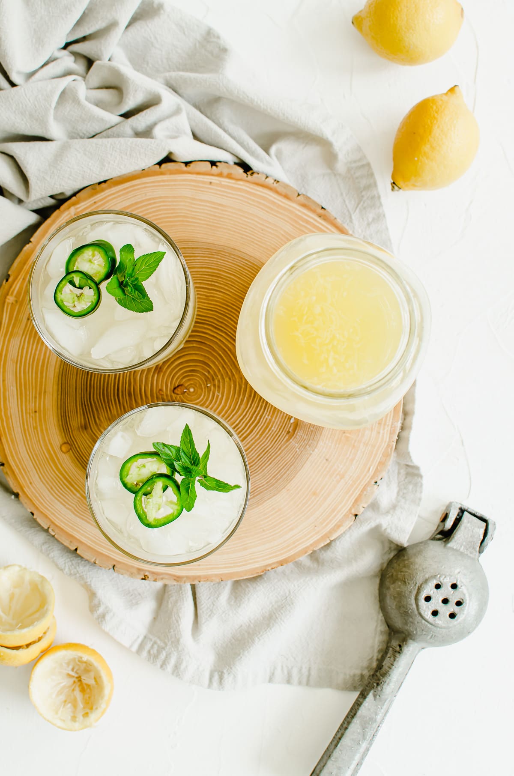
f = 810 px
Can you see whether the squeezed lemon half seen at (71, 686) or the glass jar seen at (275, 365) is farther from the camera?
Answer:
The squeezed lemon half.
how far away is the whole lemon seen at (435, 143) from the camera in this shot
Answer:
0.566 m.
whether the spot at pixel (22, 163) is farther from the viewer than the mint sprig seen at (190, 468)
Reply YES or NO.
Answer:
YES.
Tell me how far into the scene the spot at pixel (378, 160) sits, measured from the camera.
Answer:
0.617 m.
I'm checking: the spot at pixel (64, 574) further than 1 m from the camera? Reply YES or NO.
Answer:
NO.
